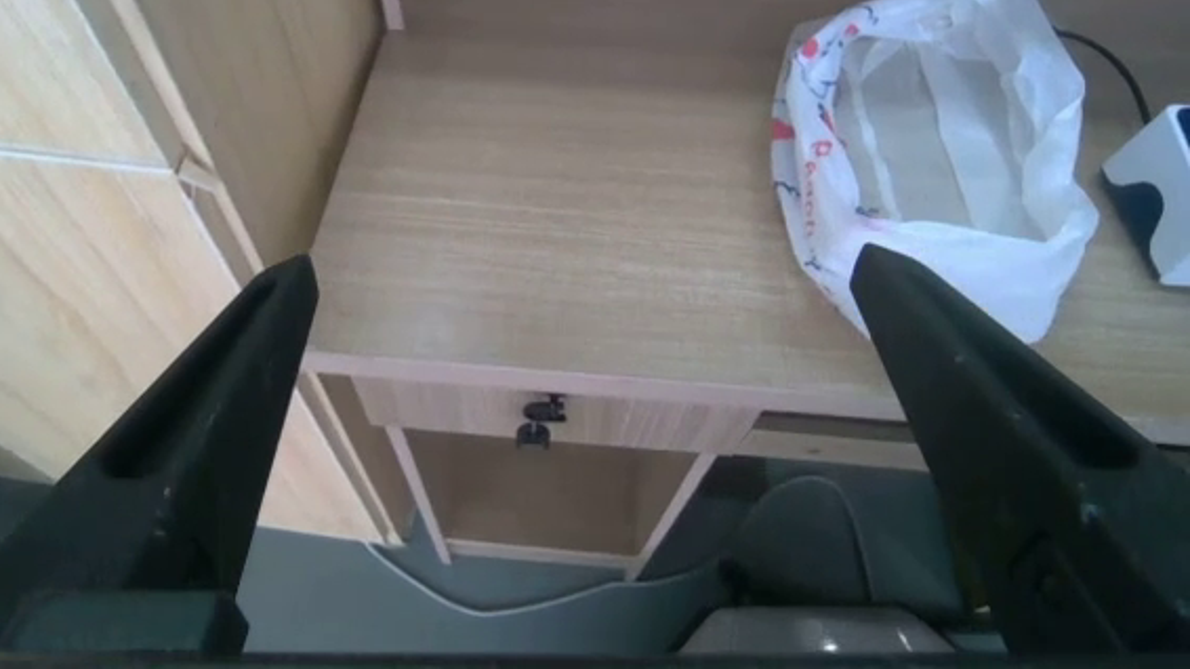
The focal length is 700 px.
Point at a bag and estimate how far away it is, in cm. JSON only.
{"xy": [928, 123], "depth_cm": 55.9}
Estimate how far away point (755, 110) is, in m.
0.568
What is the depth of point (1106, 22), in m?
0.654
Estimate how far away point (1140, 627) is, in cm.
7.1
